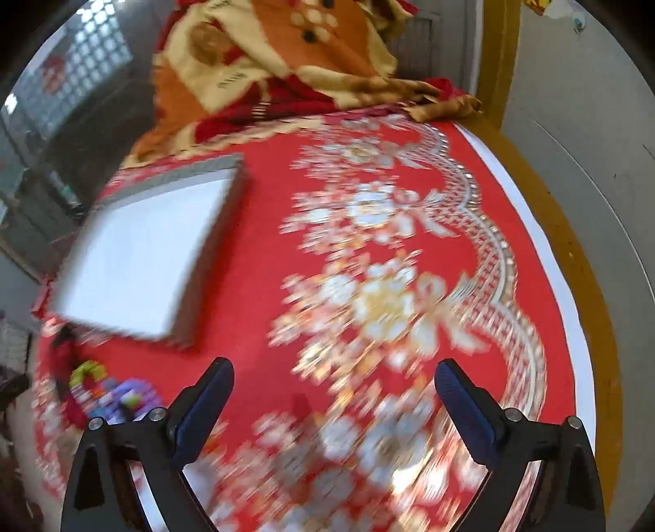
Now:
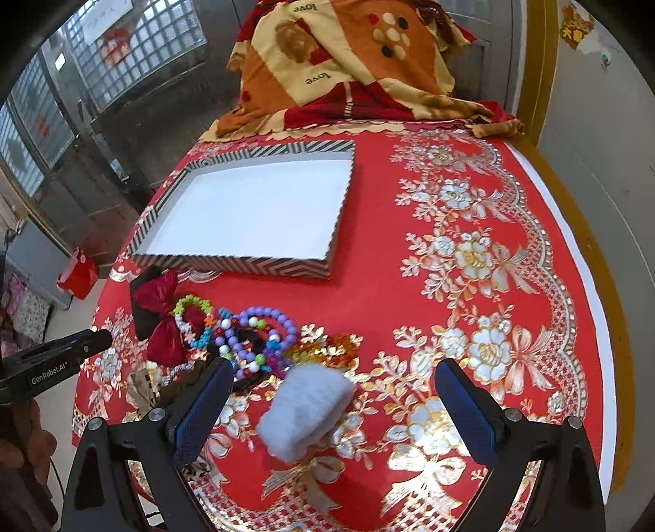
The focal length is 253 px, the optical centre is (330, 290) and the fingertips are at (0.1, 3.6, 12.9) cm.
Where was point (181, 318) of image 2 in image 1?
[83, 386]
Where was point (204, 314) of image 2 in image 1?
[96, 384]
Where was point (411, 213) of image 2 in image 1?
[297, 243]
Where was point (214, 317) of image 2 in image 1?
[102, 388]
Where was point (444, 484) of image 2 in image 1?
out of view
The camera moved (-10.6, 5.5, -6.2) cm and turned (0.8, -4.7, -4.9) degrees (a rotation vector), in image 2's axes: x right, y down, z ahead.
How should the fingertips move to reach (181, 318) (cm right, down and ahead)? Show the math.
Match in image 1: (83, 386)
Lens distortion: too large to triangulate
Depth ≈ 23.3 cm
Right of the camera ≈ -15.6 cm
Down from the camera ≈ 3.0 cm
Offset = (right, down, depth) - fingertips = (-15.6, 3.0, 23.3) - (0.1, 3.6, 12.9) = (-15.7, -0.6, 10.4) cm
If I closed now, would that point be between the fingertips? no
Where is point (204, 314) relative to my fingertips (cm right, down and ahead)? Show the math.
Match in image 1: (96, 384)
Lens distortion: too large to triangulate
Depth ≈ 24.8 cm
Right of the camera ≈ -13.5 cm
Down from the camera ≈ 2.6 cm
Offset = (right, down, depth) - fingertips = (-13.5, 2.6, 24.8) - (0.1, 3.6, 12.9) = (-13.6, -1.0, 11.9) cm
If I closed now, would that point be between the fingertips? no
